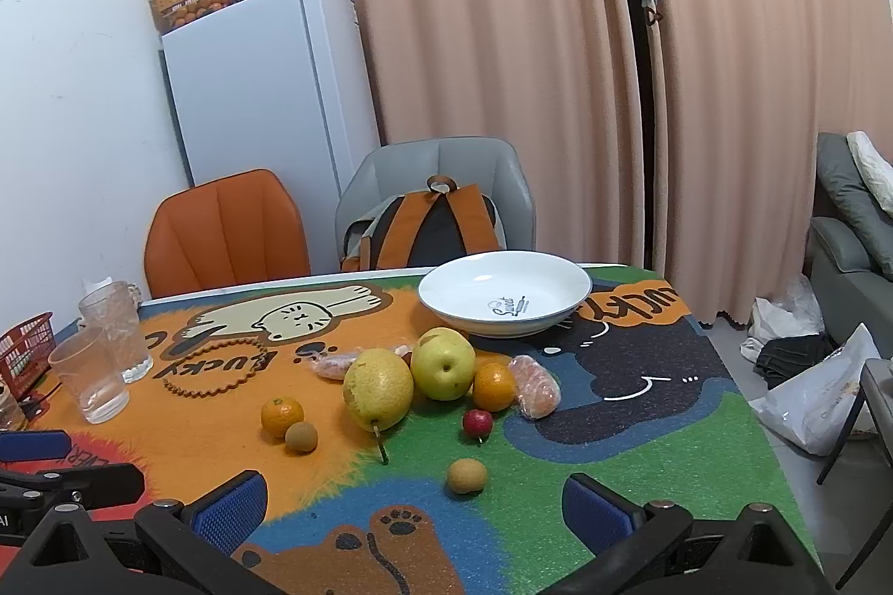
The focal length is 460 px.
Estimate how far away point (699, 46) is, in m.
1.089
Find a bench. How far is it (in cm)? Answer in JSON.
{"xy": [634, 470], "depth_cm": 31.0}
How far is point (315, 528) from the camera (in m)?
0.314
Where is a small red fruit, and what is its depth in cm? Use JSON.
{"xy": [478, 423], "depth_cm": 35.7}
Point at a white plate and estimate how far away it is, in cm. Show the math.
Location: (505, 294)
Edges: (418, 294), (589, 294)
Size in the image = 589 - 418 = 171 px
Real size ≈ 19.6 cm
Depth = focal length × real size / size in the image = 460 × 19.6 / 171 = 52.7 cm
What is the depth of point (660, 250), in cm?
155.8
